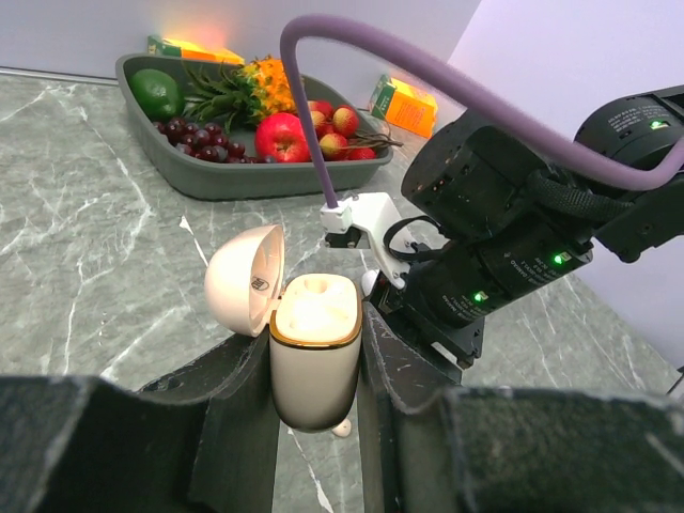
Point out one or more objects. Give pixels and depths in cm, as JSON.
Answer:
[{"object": "charging case", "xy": [312, 369], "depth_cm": 9.9}]

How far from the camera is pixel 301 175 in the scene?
1.705ft

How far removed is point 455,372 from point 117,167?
419 millimetres

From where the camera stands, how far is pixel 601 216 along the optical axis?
0.216 meters

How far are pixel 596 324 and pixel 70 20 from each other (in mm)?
854

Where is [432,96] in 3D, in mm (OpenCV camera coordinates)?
(198, -350, 899)

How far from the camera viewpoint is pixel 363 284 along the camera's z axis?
474 millimetres

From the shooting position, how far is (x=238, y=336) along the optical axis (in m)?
0.105

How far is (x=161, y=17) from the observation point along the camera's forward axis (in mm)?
601

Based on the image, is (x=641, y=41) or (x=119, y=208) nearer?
(x=119, y=208)

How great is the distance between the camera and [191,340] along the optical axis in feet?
1.168

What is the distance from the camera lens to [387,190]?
67.0 centimetres

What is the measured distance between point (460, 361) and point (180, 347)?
8.90 inches

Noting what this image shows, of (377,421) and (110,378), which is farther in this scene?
(110,378)

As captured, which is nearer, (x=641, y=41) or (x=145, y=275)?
(x=145, y=275)

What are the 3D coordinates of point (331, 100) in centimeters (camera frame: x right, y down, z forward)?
(-1.5, -26.7, 70.5)

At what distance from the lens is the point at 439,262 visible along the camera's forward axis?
0.306 meters

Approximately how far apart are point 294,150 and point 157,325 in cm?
29.0
